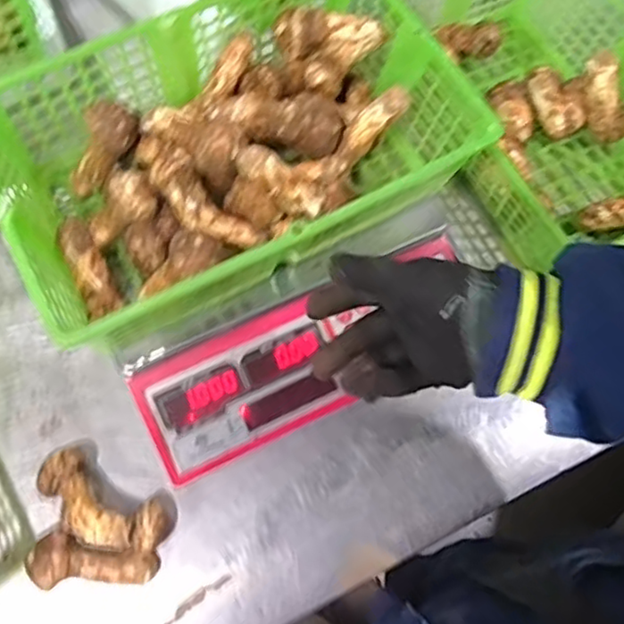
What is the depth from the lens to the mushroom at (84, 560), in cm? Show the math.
Opposite edges: (25, 562), (157, 553)
True size across the line of sight ≈ 10.7 cm
Apparent size = √((157 - 25)² + (562 - 553)²) = 132 px
Focal length ≈ 630 px
Depth = focal length · true size / apparent size = 630 · 10.7 / 132 = 51.1 cm
